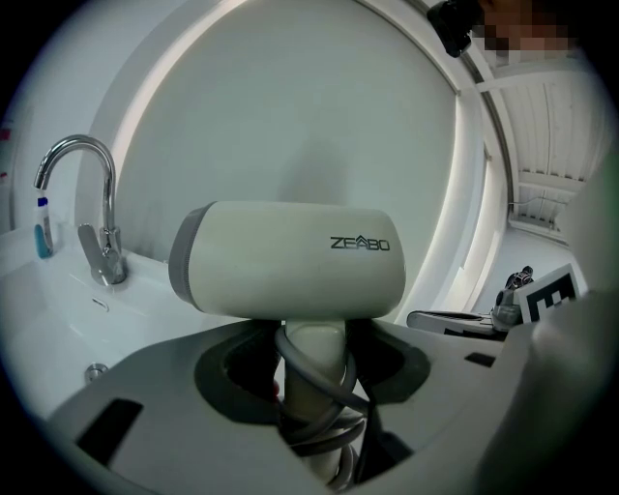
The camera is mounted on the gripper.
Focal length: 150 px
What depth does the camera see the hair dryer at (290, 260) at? Around 2.4 in
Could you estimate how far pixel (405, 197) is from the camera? Around 23.5 in
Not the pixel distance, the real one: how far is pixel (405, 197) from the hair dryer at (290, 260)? Around 29.2 in
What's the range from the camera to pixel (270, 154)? Around 14.9 in
